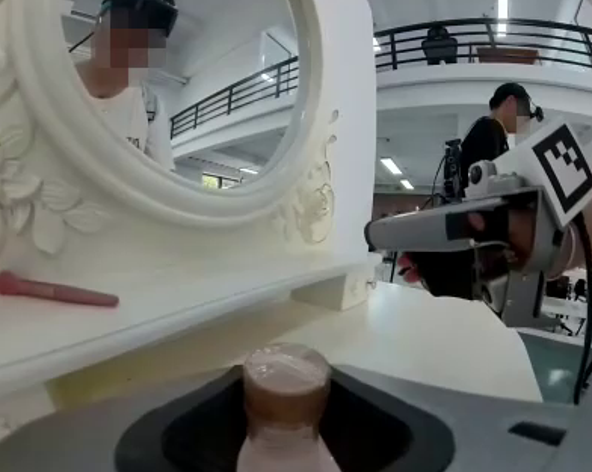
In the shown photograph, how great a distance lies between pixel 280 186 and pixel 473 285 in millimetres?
298

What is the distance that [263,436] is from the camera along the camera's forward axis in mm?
71

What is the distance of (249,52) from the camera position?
3004 mm

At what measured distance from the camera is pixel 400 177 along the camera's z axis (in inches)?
178.78

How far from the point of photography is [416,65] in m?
2.612

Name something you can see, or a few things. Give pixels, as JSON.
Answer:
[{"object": "oval mirror", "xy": [185, 36]}, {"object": "bottle", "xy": [286, 468]}]

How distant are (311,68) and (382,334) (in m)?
0.530

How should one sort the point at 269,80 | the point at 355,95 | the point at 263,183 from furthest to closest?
the point at 269,80, the point at 355,95, the point at 263,183

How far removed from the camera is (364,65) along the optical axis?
77.4 cm

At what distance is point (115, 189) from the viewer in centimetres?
17.2

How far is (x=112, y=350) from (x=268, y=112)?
3.745 metres

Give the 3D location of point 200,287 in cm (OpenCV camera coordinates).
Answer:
(-9.0, 4.8, 19.8)

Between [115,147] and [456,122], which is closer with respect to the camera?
[115,147]

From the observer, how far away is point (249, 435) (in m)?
0.073

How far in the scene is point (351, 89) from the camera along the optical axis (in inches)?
24.73

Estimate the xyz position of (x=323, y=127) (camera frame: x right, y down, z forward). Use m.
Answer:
(0.061, -0.234, 0.471)

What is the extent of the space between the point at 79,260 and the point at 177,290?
100 mm

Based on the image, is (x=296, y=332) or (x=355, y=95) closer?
(x=296, y=332)
